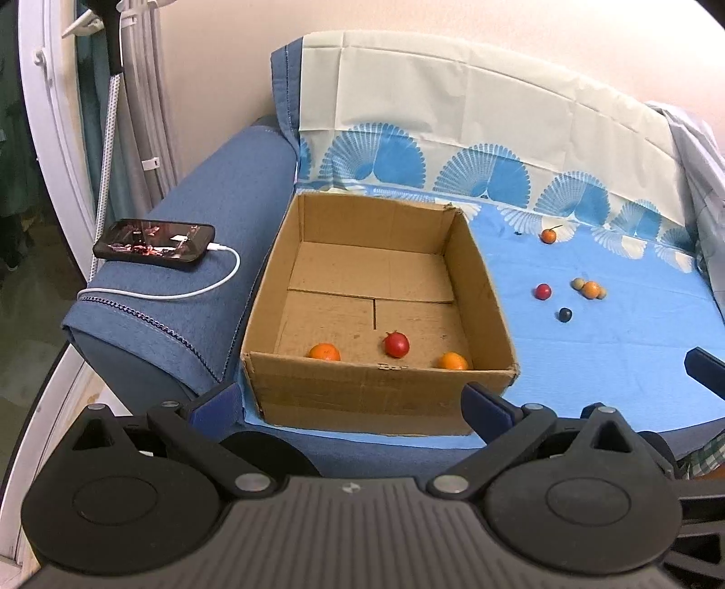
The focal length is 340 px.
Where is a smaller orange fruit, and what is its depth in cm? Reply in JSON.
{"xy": [323, 348], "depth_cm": 40.1}
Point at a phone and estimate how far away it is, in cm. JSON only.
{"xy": [170, 244], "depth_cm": 35.3}
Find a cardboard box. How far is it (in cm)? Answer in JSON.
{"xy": [358, 268], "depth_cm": 56.4}
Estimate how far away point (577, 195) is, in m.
0.774
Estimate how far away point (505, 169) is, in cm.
76.5
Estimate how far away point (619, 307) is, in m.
0.570
